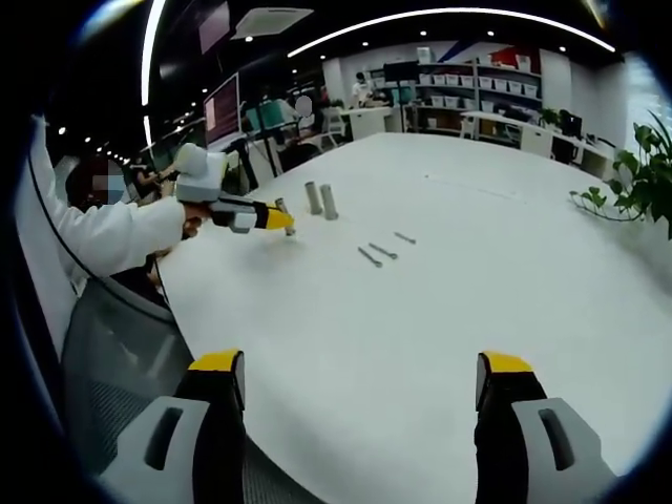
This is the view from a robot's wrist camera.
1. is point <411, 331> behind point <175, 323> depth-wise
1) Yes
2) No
2) No
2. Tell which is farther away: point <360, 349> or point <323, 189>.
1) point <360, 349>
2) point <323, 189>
2) point <323, 189>
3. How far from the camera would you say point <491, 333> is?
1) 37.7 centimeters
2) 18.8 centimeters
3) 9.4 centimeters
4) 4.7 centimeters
2) 18.8 centimeters
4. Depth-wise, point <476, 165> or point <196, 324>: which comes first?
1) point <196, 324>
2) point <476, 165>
1) point <196, 324>
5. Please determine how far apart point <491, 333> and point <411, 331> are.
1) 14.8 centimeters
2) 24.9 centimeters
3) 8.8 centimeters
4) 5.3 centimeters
3) 8.8 centimeters
